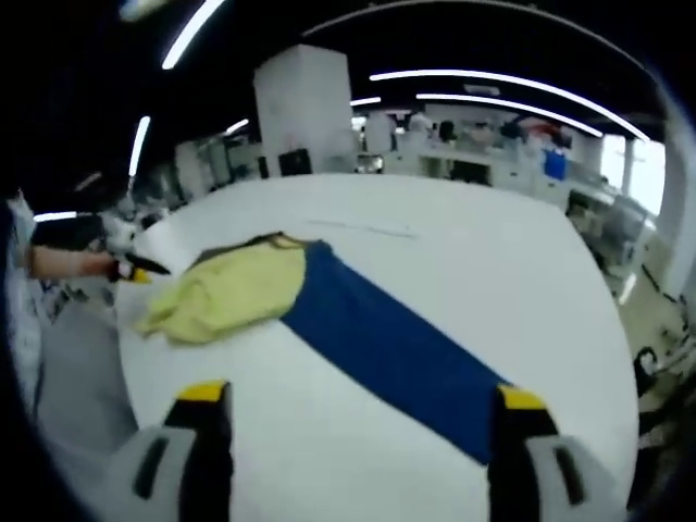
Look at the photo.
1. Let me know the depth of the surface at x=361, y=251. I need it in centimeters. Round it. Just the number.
43
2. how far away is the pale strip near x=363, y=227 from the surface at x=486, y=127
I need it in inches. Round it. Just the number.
244
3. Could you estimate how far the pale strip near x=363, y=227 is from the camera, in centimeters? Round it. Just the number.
52
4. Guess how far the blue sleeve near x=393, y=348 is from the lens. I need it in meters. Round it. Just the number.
0.25
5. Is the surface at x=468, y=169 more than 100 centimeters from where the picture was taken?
yes
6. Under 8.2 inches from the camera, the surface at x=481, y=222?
no
